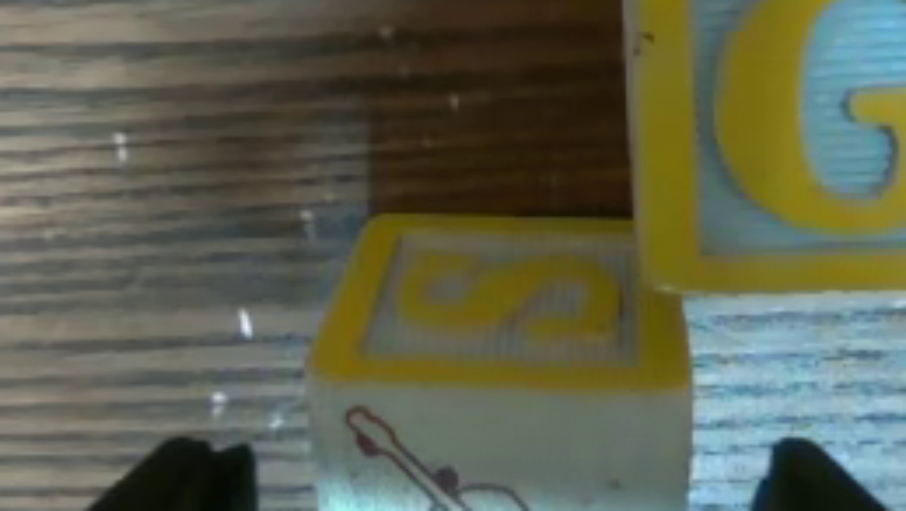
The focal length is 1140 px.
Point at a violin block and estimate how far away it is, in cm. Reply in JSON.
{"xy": [501, 358], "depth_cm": 8.9}
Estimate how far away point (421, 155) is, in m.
0.112
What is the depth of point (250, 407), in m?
0.124
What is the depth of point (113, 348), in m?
0.124
